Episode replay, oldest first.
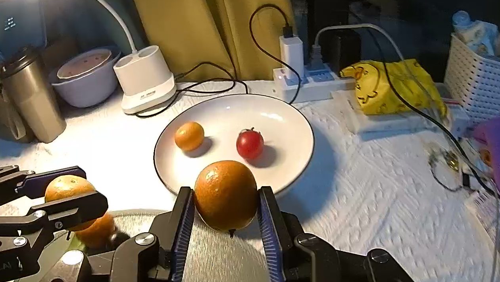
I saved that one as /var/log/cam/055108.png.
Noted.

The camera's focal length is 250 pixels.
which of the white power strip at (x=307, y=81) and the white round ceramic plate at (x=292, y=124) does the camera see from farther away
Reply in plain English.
The white power strip.
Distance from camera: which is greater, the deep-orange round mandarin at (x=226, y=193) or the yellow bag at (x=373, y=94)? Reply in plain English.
My answer is the yellow bag.
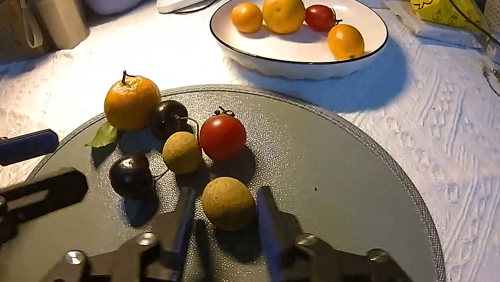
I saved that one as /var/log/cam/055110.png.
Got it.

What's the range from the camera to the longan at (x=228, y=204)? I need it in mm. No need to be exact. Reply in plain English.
109 millimeters or so.
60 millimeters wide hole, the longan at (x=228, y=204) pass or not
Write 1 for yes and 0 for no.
1
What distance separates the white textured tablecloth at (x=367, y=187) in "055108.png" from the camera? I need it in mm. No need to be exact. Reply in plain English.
It's 216 millimeters away.
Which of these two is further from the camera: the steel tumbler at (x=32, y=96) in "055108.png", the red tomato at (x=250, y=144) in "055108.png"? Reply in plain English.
I think the steel tumbler.
